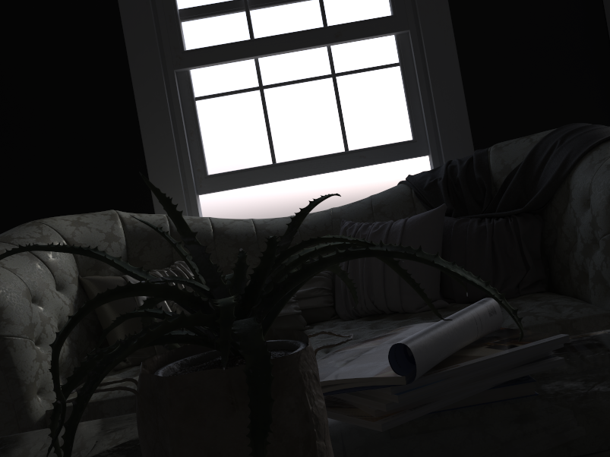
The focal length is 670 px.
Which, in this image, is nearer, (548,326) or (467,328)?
(467,328)

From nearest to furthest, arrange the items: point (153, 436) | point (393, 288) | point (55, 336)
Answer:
point (153, 436), point (55, 336), point (393, 288)

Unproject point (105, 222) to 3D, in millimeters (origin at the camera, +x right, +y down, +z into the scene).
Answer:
(-932, -27, 3184)

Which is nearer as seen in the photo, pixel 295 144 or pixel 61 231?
pixel 61 231

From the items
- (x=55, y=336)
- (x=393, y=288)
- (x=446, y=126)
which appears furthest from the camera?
(x=446, y=126)

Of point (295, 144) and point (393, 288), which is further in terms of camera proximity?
point (295, 144)

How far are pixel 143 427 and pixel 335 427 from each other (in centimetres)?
43

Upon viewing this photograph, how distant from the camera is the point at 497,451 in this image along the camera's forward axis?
2.67 ft

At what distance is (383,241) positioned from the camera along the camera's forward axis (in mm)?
2923

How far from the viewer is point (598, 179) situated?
2.42 m

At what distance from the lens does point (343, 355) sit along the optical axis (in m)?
1.09

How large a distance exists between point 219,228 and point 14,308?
3.75ft

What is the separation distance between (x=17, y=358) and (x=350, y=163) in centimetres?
214

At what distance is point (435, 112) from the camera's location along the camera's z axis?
12.4 feet

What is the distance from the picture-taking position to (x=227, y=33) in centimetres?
388

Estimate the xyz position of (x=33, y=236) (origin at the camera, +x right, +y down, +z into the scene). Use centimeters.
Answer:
(-114, 3, 287)

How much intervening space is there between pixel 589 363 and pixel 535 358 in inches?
6.5

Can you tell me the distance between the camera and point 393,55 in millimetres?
3904

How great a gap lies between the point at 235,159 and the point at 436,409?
3.12m

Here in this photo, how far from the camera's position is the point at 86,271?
3.01m

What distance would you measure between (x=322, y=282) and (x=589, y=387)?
6.96 feet

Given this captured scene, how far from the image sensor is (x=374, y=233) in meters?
2.97

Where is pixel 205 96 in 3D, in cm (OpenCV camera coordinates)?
(-58, -77, 393)
